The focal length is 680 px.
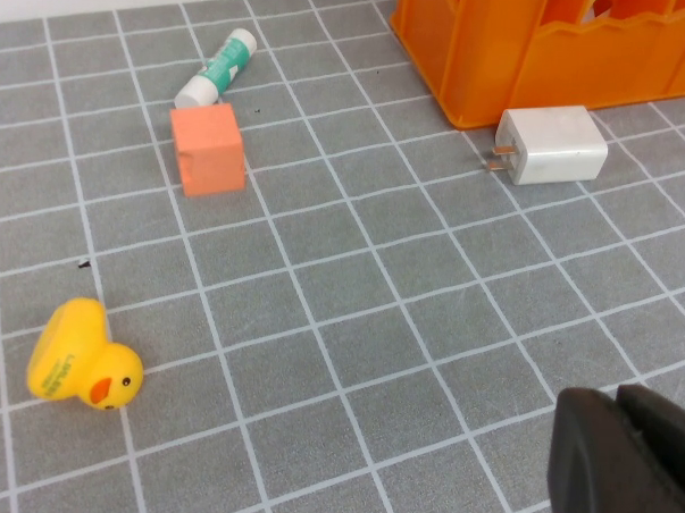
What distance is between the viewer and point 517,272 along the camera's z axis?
38.8 cm

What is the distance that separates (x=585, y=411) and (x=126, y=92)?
423mm

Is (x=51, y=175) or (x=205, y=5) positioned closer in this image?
(x=51, y=175)

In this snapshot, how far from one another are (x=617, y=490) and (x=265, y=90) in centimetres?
42.9

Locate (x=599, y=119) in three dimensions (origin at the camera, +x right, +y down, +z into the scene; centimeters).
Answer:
(18.0, -9.6, 48.7)

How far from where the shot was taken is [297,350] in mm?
344

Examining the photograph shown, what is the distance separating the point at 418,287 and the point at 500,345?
0.05 metres

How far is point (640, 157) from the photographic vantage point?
46.4cm

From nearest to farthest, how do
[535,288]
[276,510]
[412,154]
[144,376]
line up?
[276,510] → [144,376] → [535,288] → [412,154]

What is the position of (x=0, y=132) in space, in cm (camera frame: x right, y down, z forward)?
(-21.0, -7.6, 42.6)

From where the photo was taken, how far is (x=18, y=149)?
1.371ft

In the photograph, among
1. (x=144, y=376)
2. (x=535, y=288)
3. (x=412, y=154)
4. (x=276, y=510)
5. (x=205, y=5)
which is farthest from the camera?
(x=205, y=5)

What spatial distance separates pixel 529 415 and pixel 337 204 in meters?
0.16

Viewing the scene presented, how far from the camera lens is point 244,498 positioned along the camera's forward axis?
0.29 m

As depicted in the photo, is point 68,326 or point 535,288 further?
point 535,288

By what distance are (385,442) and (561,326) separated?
0.12 m

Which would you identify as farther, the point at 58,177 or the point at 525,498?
the point at 58,177

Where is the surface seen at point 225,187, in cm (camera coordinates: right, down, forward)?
(-6.9, -4.1, 40.7)

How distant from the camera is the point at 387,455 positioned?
0.31 m

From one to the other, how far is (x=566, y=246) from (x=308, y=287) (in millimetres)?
155

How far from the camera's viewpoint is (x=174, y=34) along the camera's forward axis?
19.95 inches

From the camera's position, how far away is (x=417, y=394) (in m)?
0.33

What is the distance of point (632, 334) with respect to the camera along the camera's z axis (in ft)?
1.20
